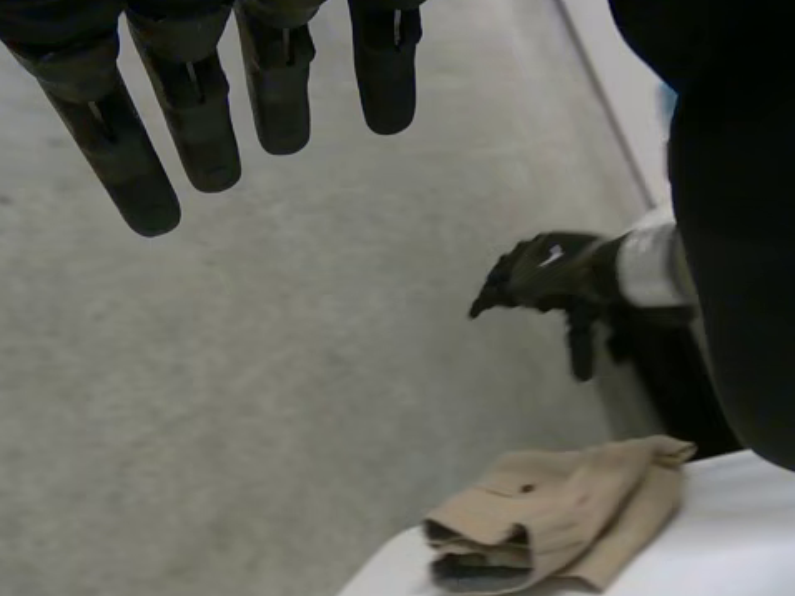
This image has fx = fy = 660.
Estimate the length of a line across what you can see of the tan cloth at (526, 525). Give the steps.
True size: about 24.5 cm
Edge pixels: (425, 537), (675, 508)
Apparent size = sqrt((675 - 425)^2 + (537 - 508)^2) = 252 px
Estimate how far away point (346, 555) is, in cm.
89.8
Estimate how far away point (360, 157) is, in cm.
120.6
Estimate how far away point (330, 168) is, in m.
1.127
